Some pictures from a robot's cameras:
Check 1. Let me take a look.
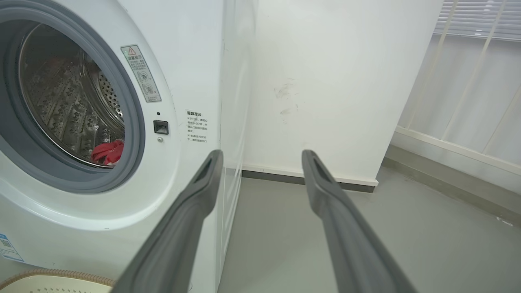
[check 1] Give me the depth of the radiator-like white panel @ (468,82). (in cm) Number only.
113.5

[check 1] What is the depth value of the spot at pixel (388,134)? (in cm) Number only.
91.0

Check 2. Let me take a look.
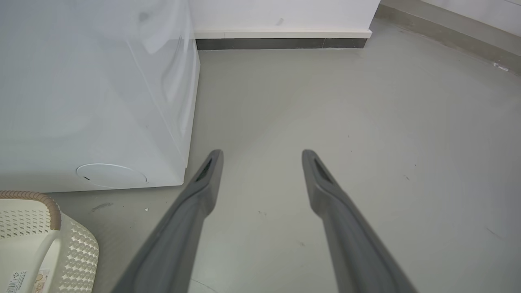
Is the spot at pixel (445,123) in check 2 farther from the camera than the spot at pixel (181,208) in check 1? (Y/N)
Y

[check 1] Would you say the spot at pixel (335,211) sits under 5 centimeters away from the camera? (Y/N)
N

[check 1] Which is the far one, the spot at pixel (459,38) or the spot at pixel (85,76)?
spot at pixel (459,38)

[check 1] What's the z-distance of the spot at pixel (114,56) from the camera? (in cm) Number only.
28.3

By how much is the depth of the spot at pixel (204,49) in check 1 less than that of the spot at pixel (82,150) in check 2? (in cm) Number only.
4.6

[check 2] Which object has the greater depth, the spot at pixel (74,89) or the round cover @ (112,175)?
round cover @ (112,175)

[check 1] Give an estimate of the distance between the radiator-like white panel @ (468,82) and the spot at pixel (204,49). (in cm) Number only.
160.0

